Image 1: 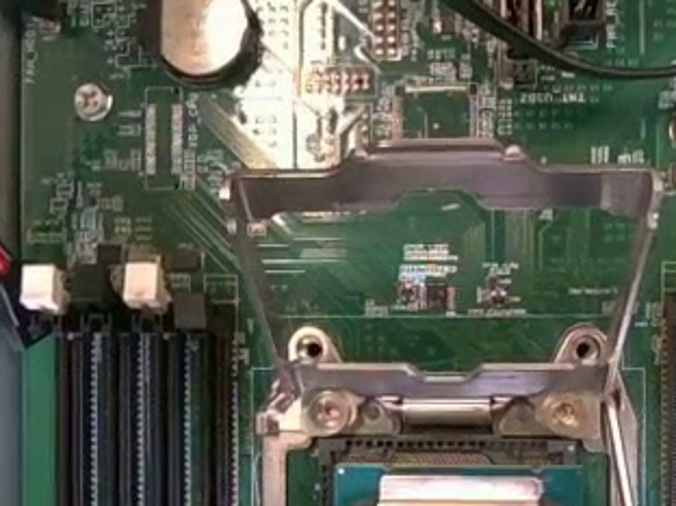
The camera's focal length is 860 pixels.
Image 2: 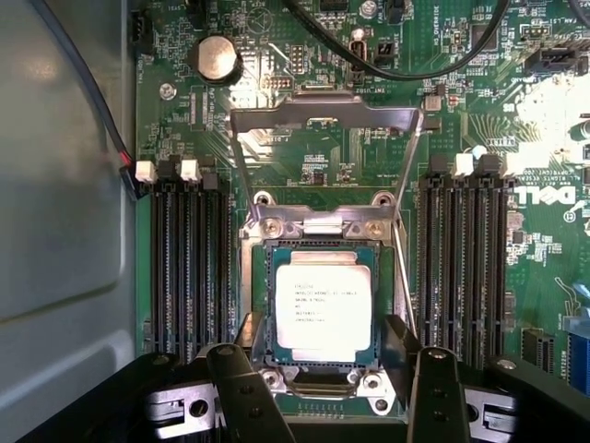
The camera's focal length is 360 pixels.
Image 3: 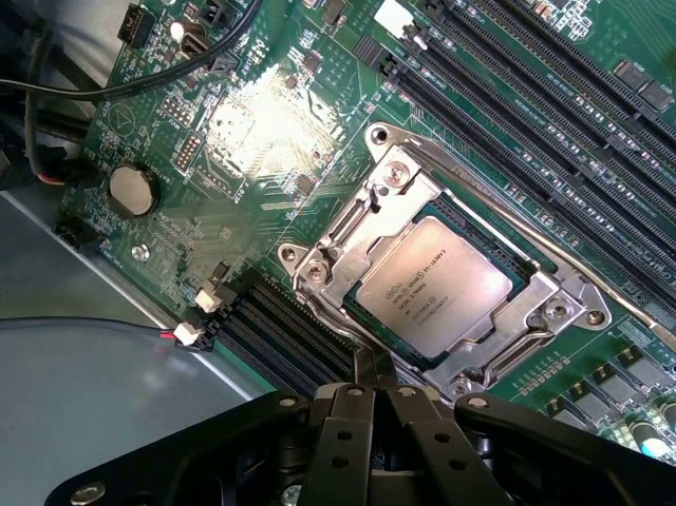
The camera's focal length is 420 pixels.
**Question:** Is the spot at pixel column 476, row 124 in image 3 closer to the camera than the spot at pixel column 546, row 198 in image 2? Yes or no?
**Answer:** Yes

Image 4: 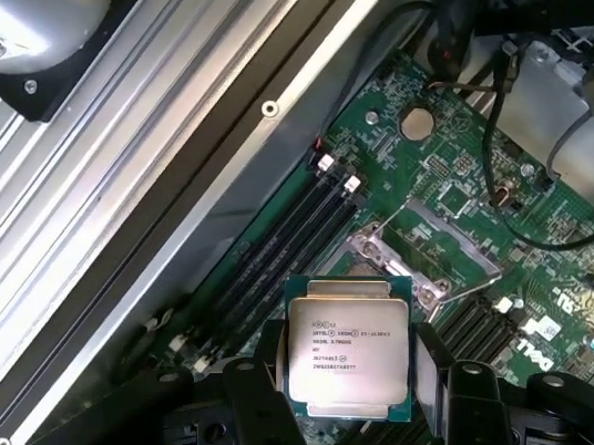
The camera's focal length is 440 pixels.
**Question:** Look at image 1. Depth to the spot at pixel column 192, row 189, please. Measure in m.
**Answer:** Approximately 0.183 meters

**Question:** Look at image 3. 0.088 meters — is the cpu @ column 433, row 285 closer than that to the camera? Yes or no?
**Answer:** No

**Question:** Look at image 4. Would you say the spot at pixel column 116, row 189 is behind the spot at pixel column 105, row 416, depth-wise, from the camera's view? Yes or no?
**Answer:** Yes

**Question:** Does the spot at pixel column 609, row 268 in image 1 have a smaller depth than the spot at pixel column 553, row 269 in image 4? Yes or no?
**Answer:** Yes

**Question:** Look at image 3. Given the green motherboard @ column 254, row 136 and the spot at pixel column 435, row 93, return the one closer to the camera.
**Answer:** The spot at pixel column 435, row 93

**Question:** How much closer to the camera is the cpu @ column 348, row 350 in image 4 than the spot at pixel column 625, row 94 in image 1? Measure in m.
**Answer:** 0.035 meters

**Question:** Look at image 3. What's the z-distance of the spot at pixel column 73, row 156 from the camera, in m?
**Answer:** Approximately 0.176 meters

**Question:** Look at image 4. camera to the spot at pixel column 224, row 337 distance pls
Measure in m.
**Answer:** Approximately 0.289 meters

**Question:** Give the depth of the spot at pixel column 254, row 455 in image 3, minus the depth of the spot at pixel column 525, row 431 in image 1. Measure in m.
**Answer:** -0.068 meters

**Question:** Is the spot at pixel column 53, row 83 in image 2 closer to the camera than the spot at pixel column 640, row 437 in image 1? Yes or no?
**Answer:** Yes

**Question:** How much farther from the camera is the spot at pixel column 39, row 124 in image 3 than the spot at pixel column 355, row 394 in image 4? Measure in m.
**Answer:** 0.041 meters

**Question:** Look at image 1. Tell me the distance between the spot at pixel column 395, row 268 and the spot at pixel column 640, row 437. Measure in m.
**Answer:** Approximately 0.060 meters

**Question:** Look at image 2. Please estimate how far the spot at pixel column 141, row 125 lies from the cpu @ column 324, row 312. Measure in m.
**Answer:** Approximately 0.124 meters

